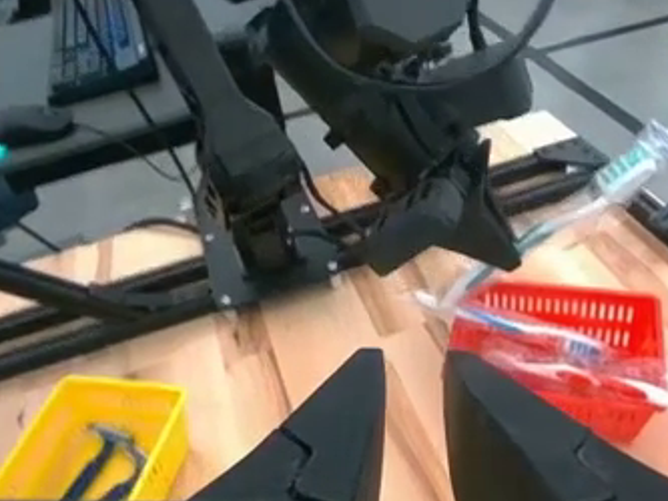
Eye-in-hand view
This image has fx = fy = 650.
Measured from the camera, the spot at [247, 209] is 589 mm away.
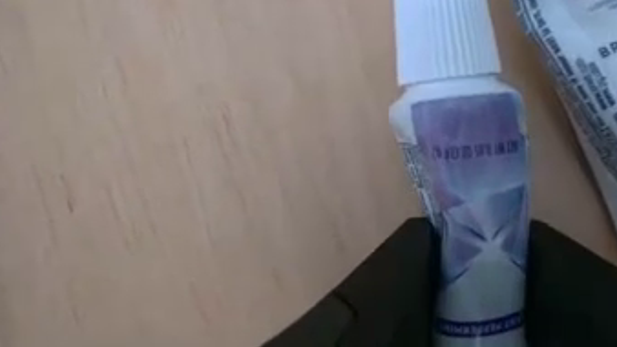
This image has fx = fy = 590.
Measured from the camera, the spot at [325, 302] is 75 mm away.
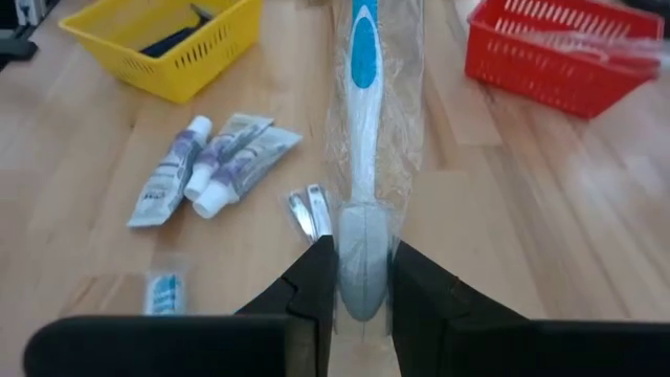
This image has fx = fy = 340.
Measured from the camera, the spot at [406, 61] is 127 mm away.
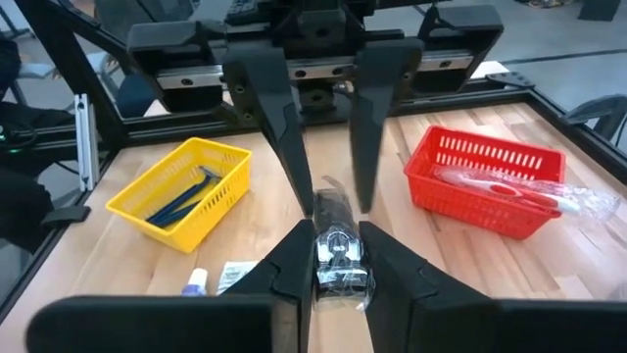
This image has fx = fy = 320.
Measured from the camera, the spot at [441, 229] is 365 mm away.
